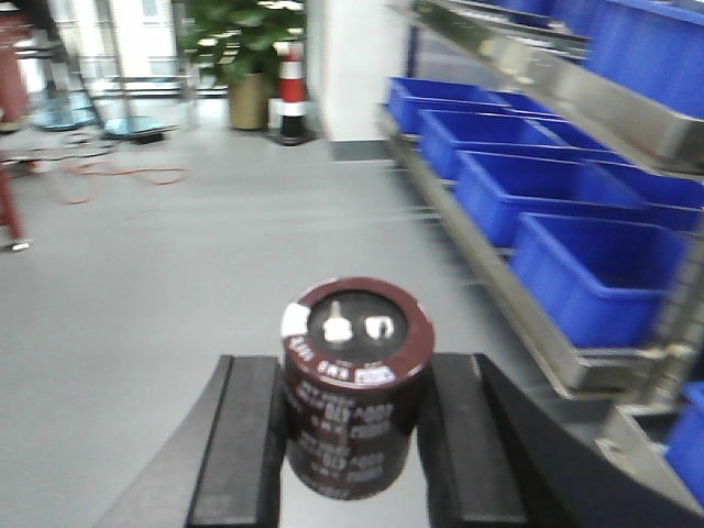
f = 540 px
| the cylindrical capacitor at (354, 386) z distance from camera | 4.3in |
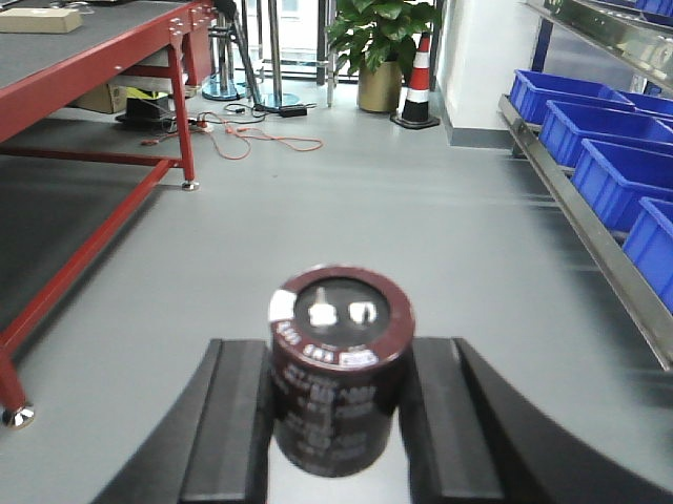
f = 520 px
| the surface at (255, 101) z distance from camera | 130.2in |
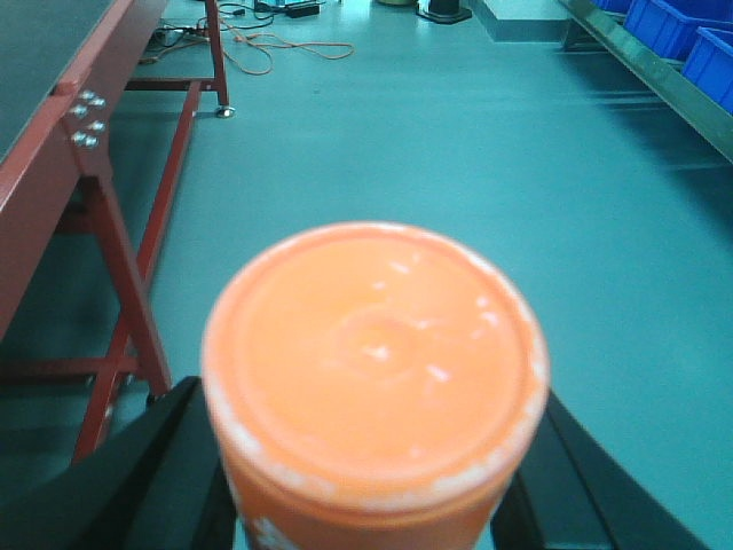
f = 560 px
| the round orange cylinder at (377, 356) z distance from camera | 3.4in |
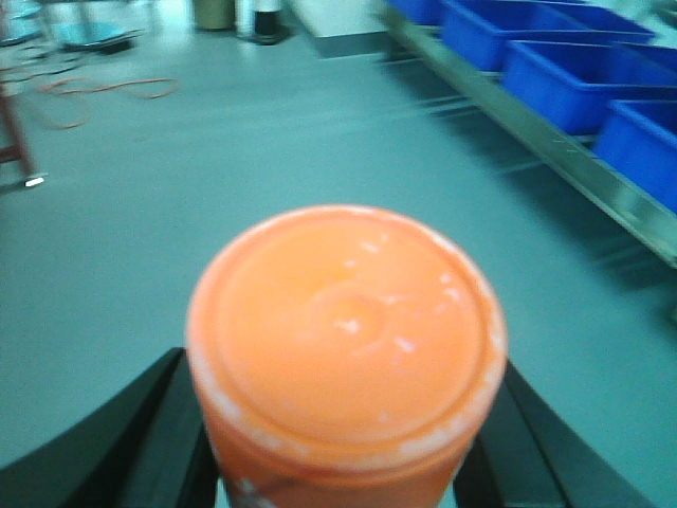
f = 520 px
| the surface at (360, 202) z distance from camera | 72.8in |
